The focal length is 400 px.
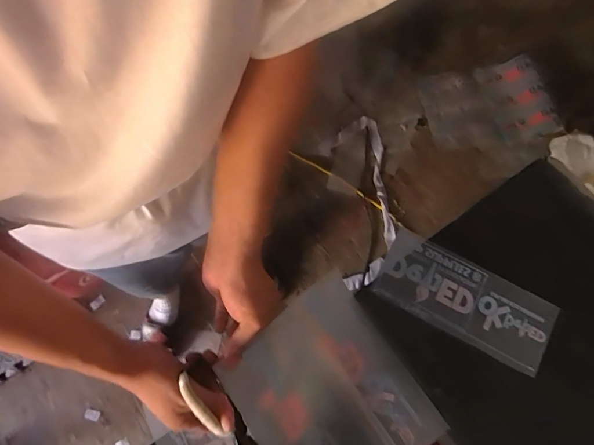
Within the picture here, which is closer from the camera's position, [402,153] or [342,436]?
[342,436]

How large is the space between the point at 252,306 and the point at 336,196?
1015mm

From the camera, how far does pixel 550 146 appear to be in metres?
1.352

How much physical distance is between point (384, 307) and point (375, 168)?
950 mm

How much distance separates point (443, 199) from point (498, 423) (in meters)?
0.971

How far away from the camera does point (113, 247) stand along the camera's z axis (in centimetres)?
50.9

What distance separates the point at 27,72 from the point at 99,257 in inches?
14.61

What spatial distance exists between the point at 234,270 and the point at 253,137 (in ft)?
0.432

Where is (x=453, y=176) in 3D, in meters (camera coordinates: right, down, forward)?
(0.550, -0.162, 1.395)

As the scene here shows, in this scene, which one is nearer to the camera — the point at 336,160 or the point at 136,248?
the point at 136,248

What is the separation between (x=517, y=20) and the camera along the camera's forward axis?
1618mm

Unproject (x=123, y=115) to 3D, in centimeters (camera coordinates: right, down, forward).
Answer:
(-11.6, -7.2, 26.6)

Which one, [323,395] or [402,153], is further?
[402,153]

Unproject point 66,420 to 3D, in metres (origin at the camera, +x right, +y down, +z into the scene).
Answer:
(-0.686, 0.593, 1.187)

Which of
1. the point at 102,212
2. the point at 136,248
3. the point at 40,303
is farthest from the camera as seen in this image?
the point at 136,248

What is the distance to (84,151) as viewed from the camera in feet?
0.938

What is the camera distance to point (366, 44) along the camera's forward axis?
4.977ft

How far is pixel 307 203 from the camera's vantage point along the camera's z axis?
1.395 meters

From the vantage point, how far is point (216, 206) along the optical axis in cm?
40.2

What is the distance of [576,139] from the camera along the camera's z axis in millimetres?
1260

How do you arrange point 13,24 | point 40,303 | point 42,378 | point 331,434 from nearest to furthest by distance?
point 13,24 → point 40,303 → point 331,434 → point 42,378

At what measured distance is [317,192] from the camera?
139.6 cm

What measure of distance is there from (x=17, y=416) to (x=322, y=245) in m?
1.066
